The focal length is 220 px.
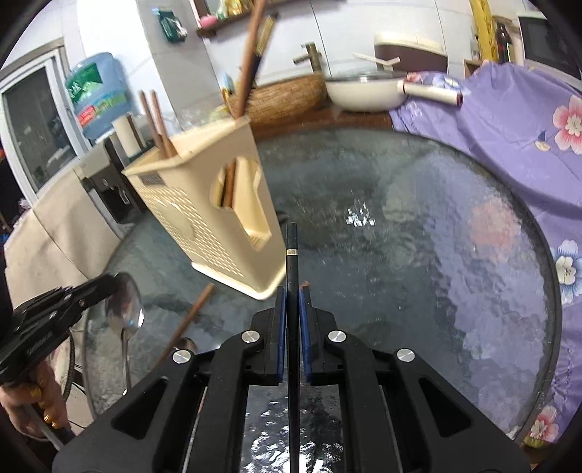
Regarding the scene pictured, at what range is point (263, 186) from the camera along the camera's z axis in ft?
0.596

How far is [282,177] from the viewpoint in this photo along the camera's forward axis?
40.4 centimetres

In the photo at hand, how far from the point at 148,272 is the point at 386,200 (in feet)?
1.230

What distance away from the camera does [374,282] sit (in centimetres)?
20.1

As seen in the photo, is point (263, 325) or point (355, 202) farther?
point (355, 202)

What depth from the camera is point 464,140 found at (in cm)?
42.3

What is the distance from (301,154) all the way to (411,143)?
0.243 metres

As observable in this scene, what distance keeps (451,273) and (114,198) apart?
1.216 m

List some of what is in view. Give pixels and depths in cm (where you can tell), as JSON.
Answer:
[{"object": "cream holder", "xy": [204, 218], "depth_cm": 15.1}, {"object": "black chopstick", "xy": [291, 262]}, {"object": "metal spoon", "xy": [124, 313], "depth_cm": 14.0}]

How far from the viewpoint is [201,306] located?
23.2 centimetres

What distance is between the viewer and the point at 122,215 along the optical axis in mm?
897

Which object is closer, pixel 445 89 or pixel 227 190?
pixel 227 190

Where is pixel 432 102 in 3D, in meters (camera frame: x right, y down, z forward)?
(0.401, -0.375, 0.456)

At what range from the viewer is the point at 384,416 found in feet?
0.133

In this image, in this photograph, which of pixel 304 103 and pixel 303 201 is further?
pixel 304 103

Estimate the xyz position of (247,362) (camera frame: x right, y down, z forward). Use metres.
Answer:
(-0.015, 0.045, 0.069)

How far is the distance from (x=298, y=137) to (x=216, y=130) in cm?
42.1

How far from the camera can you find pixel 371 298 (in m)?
0.189
